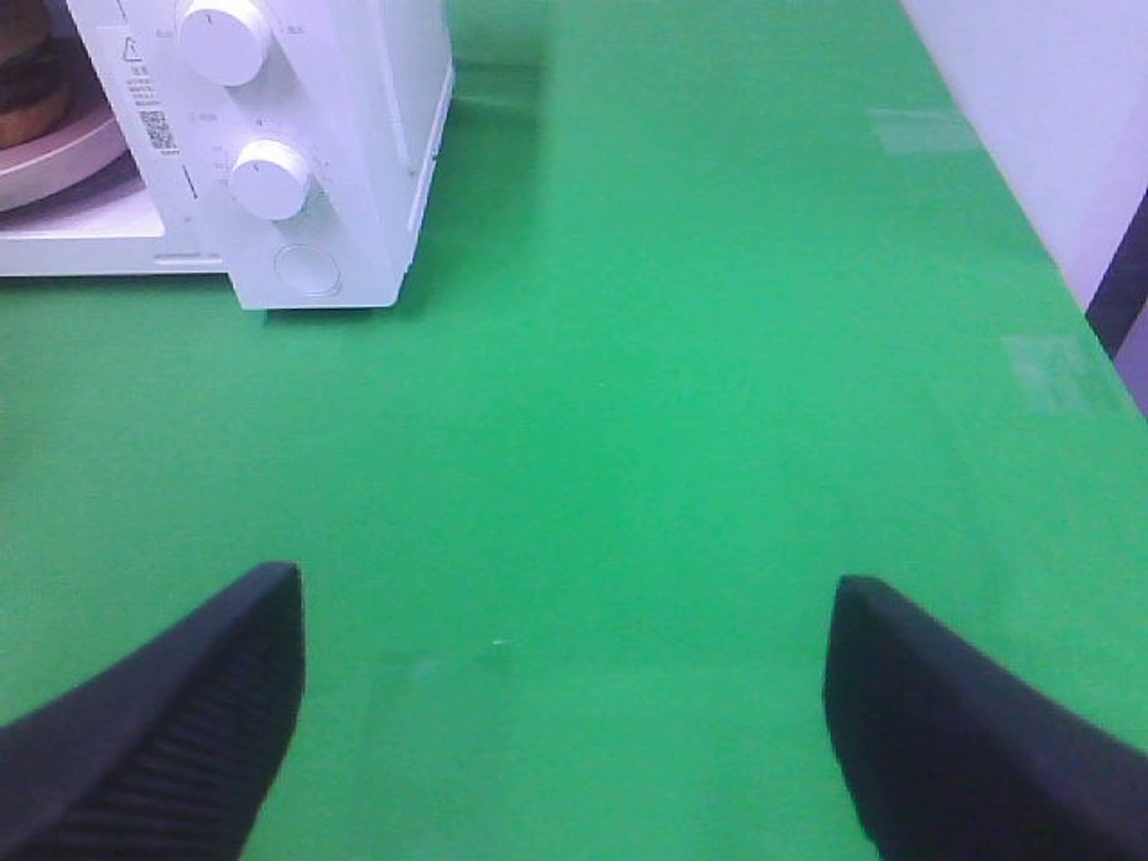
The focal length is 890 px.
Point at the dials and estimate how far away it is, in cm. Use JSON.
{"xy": [271, 176], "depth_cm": 44.1}
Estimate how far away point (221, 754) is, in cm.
9.2
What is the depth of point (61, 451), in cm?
47.2
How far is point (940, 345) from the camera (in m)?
0.501
